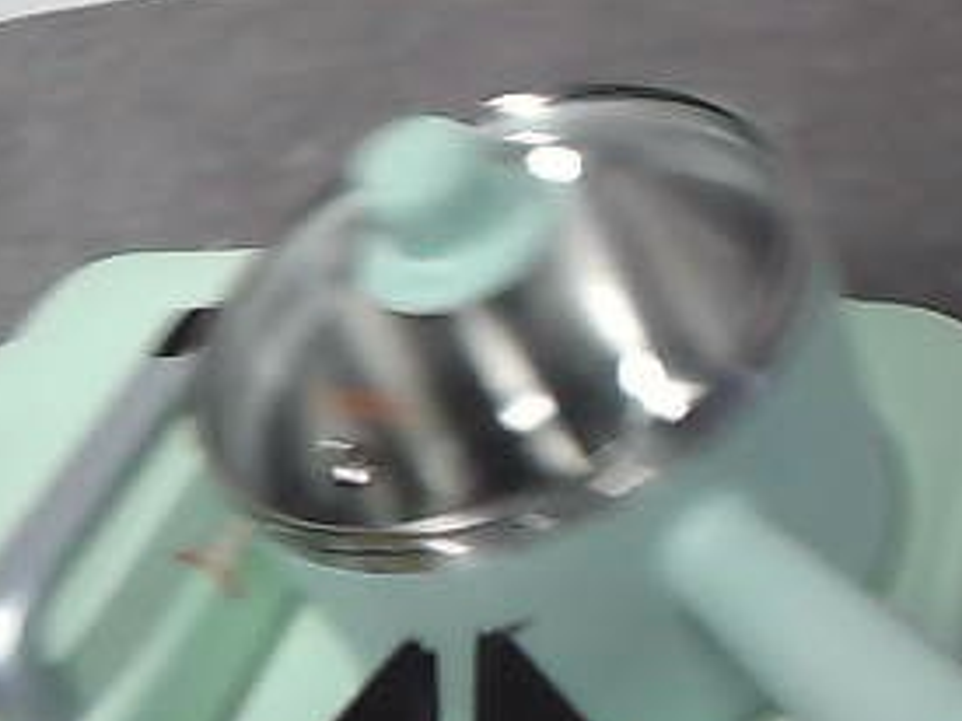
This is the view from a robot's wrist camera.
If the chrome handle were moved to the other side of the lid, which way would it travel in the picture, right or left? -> right
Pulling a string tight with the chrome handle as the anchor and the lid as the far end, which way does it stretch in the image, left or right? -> right
